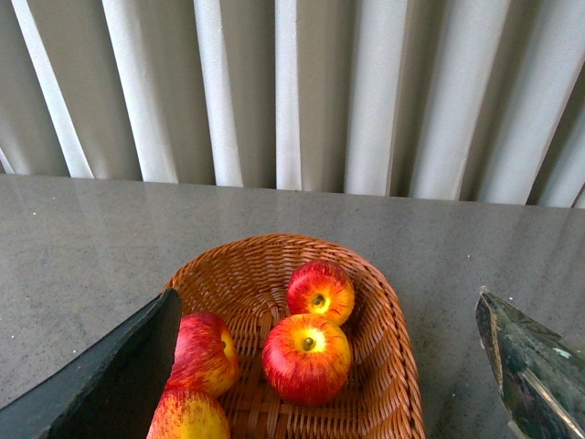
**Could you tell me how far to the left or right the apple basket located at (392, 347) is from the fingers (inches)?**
3.0 inches to the right

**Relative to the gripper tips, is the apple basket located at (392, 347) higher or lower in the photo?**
lower

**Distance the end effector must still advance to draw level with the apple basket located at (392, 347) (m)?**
approximately 0.134 meters

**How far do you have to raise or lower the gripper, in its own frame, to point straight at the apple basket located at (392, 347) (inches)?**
6.7 inches down

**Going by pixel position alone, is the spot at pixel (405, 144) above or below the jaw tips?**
above

